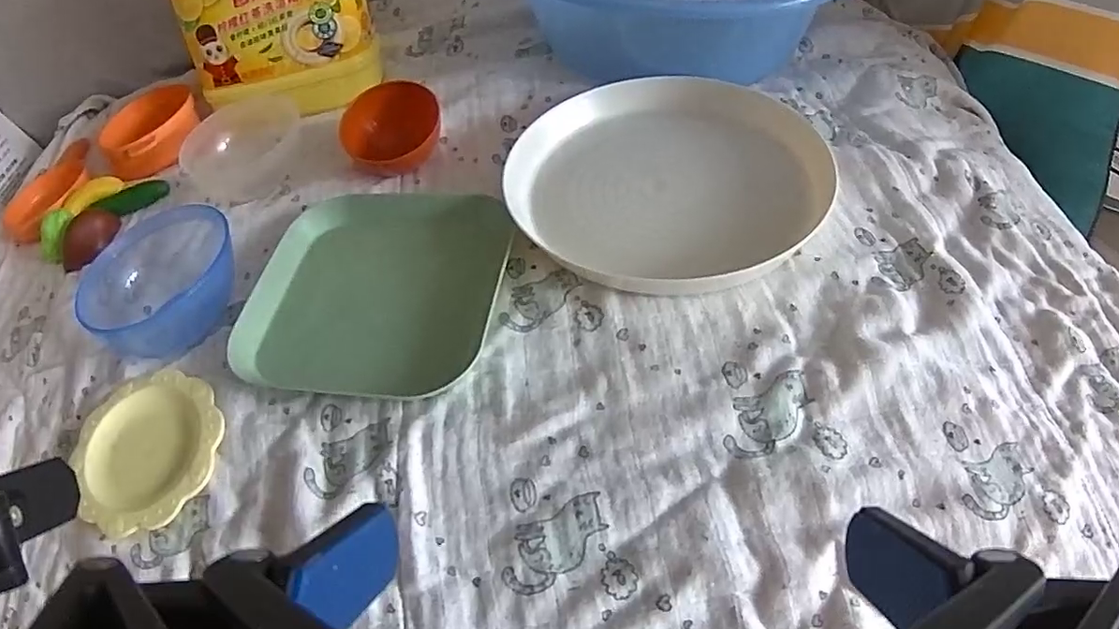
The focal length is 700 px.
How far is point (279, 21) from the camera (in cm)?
42.0
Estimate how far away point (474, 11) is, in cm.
53.3
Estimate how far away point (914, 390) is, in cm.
30.1
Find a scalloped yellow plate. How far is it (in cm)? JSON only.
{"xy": [146, 451], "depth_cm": 29.6}
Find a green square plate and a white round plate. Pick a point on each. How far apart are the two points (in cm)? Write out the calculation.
Green square plate: at (372, 297), depth ≈ 35.8 cm
White round plate: at (669, 185), depth ≈ 40.1 cm
Offset across the image ≈ 17.5 cm
Depth offset = 40.1 − 35.8 = 4.3 cm
Distance = √(offset across the image² + depth offset²) = √(17.5² + 4.3²) = 18.0 cm
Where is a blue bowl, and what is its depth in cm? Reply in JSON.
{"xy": [156, 279], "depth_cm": 37.7}
